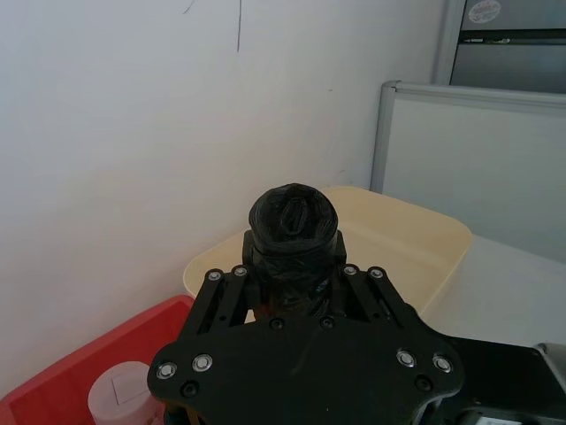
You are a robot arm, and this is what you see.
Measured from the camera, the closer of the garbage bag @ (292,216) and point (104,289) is the garbage bag @ (292,216).
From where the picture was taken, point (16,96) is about 28.7cm away.
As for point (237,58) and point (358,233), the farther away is point (358,233).
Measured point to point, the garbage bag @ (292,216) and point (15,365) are 36.1cm apart.
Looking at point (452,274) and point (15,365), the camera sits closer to point (15,365).
